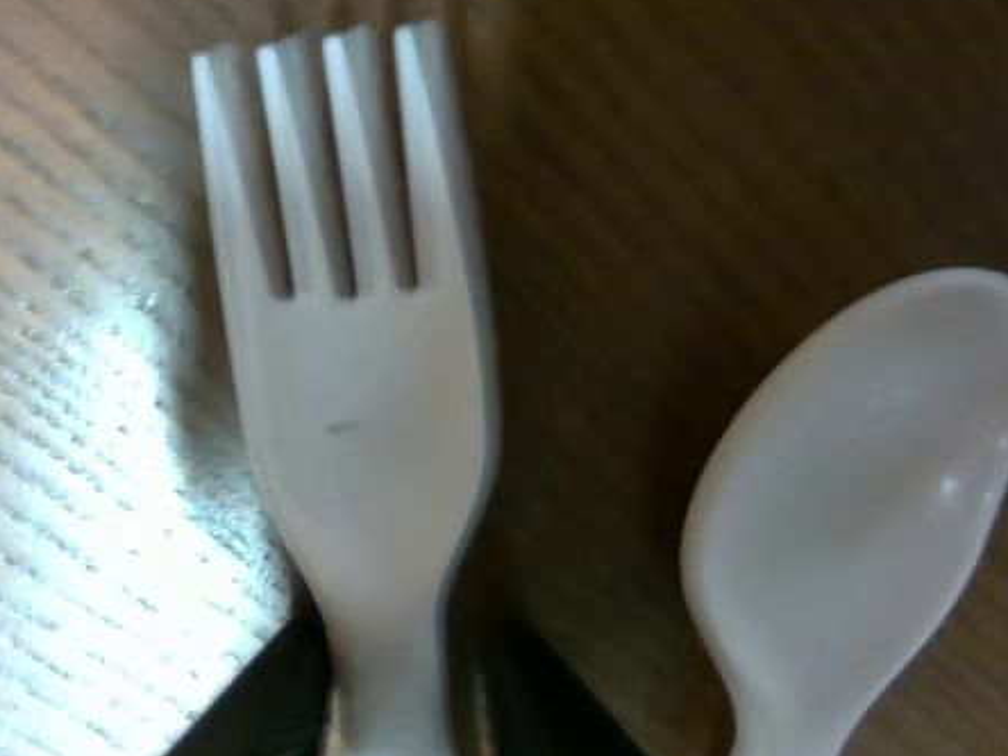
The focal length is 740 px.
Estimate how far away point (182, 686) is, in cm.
9.9
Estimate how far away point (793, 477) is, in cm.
7.5
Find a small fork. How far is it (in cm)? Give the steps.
Pixel: (357, 312)
Edges: (246, 435), (495, 399)
Apparent size = √((495 - 246)² + (435 - 399)²) = 252 px
True size ≈ 2.6 cm
Depth = focal length × true size / apparent size = 740 × 2.6 / 252 = 7.6 cm
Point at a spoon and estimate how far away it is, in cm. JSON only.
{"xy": [861, 464], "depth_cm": 7.4}
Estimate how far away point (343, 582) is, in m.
0.08
